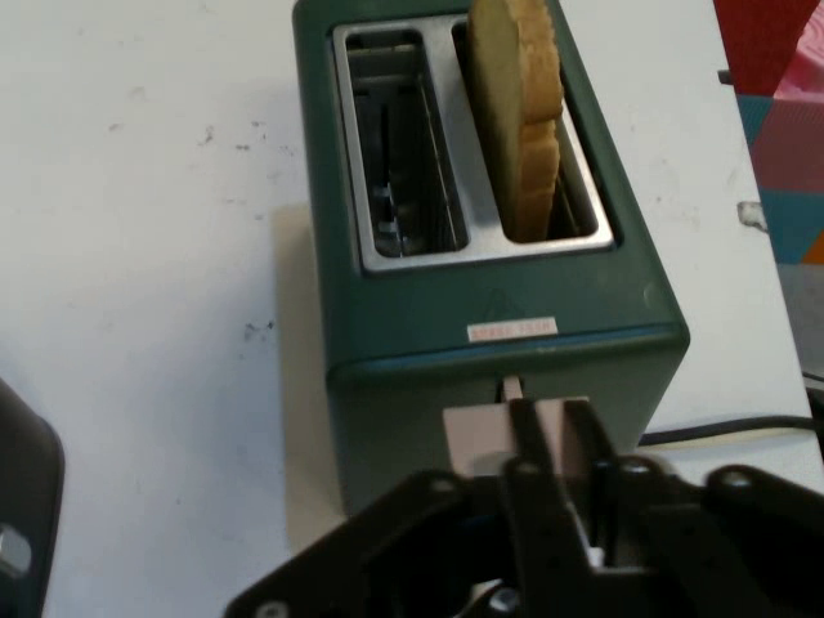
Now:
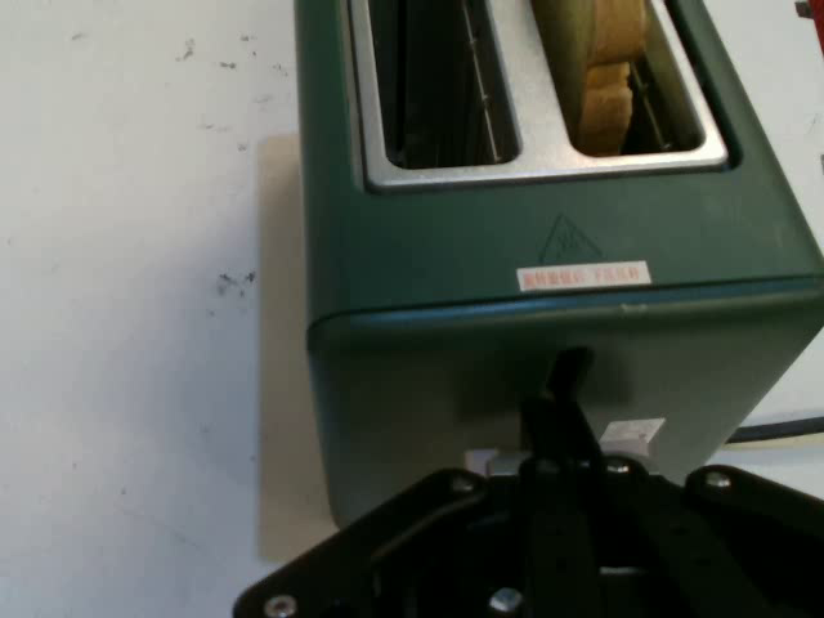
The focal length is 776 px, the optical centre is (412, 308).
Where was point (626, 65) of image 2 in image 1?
[543, 175]
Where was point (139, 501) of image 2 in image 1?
[191, 509]
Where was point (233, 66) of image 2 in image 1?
[247, 148]
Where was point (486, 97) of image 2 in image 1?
[447, 197]
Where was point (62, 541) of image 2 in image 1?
[132, 543]
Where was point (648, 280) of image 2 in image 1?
[555, 330]
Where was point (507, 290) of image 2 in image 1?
[461, 341]
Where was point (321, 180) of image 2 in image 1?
[331, 268]
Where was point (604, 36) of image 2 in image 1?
[525, 158]
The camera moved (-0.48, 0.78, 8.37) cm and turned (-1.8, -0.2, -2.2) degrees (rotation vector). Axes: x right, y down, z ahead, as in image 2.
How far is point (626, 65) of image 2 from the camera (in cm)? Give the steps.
Same point in image 1: (543, 175)
Lens distortion: small
With the camera's turn undone = (543, 175) rotated by (1.8, 0.2, 2.2) degrees = (552, 155)
Shift in y = 155 - 65 = 90 px
Pixels from centre = 155 - 308 = -153 px
Depth = (focal length × move down - pixels from centre × move ahead) / shift = (776 × 0.78 - (-153) × 8.37) / 90 = (605.28 - (-1280.61)) / 90 = 1885.89 / 90 = 21.0 cm
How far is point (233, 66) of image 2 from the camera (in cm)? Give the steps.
Same point in image 1: (247, 148)
Lens distortion: small
With the camera's turn undone = (247, 148) rotated by (1.8, 0.2, 2.2) degrees = (255, 116)
Shift in y = 116 - 66 = 50 px
Pixels from centre = 116 - 308 = -192 px
Depth = (focal length × move down - pixels from centre × move ahead) / shift = (776 × 0.78 - (-192) × 8.37) / 50 = (605.28 - (-1607.04)) / 50 = 2212.32 / 50 = 44.2 cm
